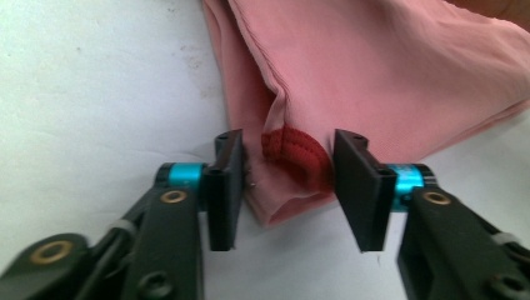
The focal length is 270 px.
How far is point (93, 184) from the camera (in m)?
0.093
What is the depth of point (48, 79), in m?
0.102
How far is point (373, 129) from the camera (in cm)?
13.5
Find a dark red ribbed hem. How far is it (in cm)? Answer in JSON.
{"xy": [296, 155], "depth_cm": 9.6}
